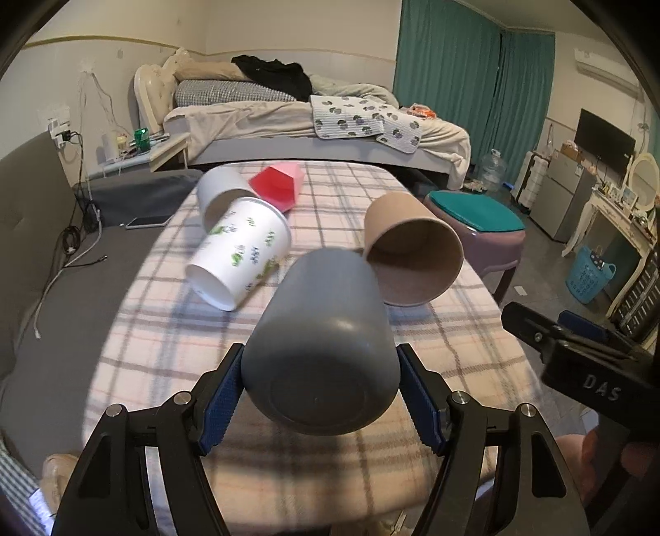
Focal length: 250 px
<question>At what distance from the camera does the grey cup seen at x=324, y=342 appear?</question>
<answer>That's 3.3 inches.</answer>
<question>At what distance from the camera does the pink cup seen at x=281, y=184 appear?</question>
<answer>That's 11.8 inches.</answer>
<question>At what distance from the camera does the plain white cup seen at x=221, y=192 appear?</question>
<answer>That's 8.9 inches.</answer>
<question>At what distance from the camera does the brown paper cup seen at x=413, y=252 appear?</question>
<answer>That's 10.1 inches.</answer>
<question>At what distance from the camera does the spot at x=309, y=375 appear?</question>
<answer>That's 3.4 inches.</answer>
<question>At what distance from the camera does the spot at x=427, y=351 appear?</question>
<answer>That's 7.5 inches.</answer>
